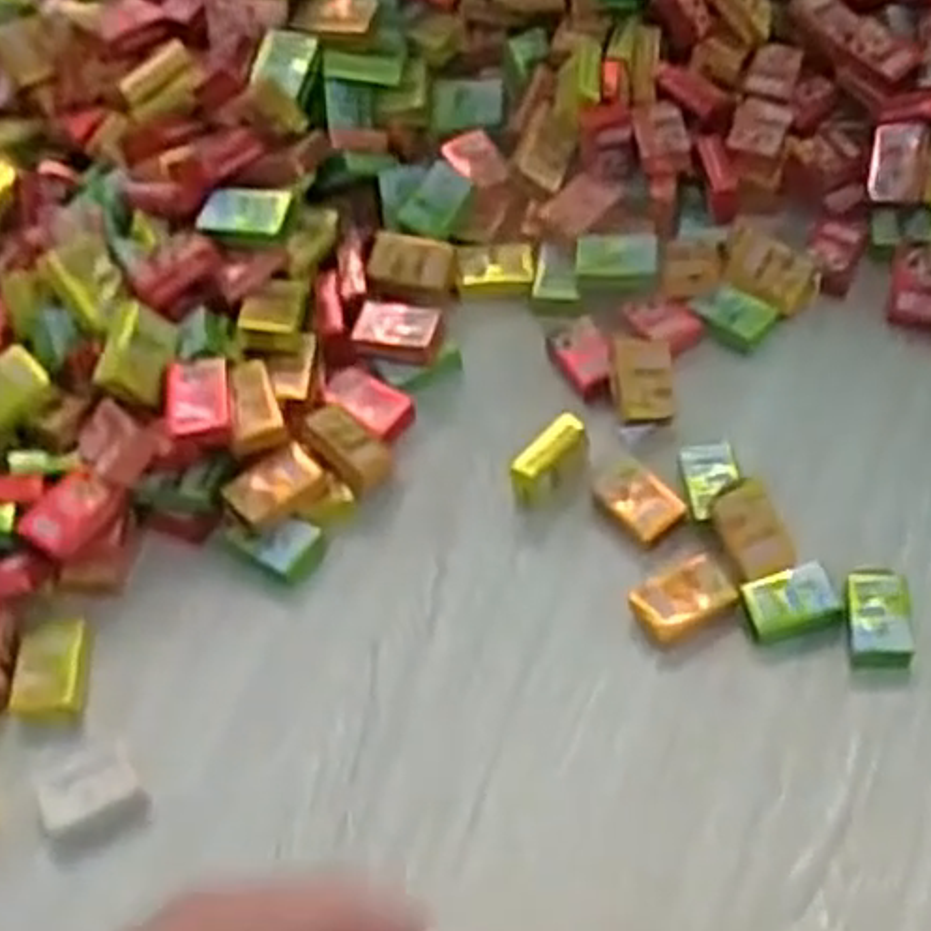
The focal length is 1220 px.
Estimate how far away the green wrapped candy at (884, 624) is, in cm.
33.5
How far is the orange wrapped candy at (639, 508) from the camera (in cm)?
35.4
